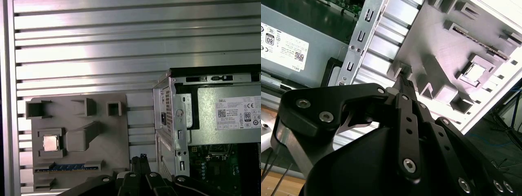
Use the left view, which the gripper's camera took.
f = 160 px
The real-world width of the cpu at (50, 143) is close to 0.033 meters.
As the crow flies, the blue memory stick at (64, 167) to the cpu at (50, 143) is 0.062 meters.
